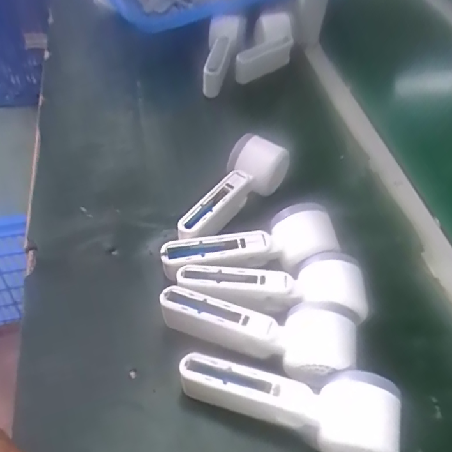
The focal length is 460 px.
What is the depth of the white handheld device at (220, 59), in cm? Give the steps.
Edge pixels: (227, 15), (215, 97)
True size ≈ 11.4 cm
Size in pixels = sqrt((227 - 215)^2 + (97 - 15)^2) = 83 px
Distance from the camera = focal length * true size / size in pixels = 460 * 11.4 / 83 = 63.2 cm
